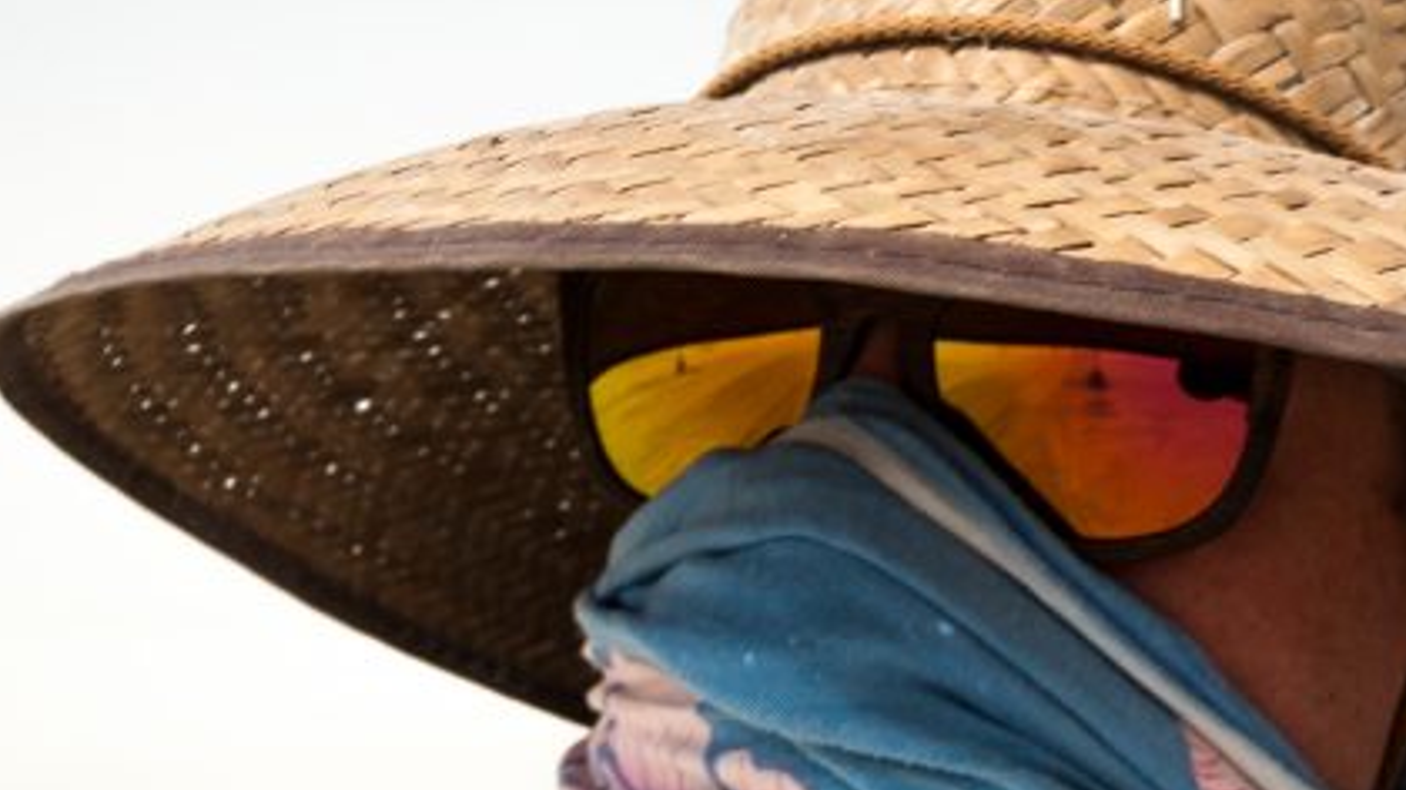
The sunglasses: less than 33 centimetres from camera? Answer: nope
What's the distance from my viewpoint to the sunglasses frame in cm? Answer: 43.7 centimetres
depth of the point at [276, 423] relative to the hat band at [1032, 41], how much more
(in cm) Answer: 15.6 centimetres
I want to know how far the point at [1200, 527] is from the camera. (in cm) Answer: 42.7 centimetres
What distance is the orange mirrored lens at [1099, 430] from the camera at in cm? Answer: 42.9 centimetres
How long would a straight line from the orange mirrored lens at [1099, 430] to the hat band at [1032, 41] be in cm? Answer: 7.5 centimetres
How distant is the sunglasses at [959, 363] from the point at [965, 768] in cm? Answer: 7.9 centimetres
